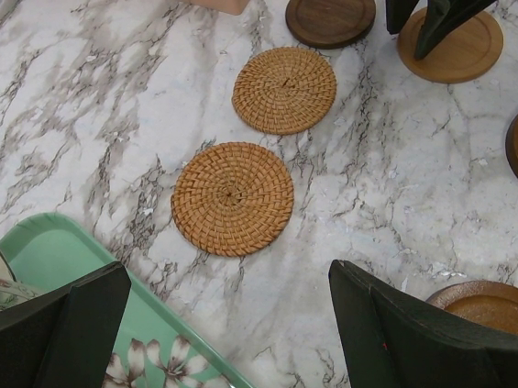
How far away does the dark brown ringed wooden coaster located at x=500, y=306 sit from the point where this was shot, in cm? 25.2 cm
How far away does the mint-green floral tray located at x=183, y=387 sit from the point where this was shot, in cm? 27.0 cm
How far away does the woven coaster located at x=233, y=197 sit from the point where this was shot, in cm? 31.3 cm
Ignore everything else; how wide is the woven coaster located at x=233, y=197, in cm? 10.7 cm
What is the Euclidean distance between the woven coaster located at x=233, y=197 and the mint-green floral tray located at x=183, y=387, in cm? 15.7 cm
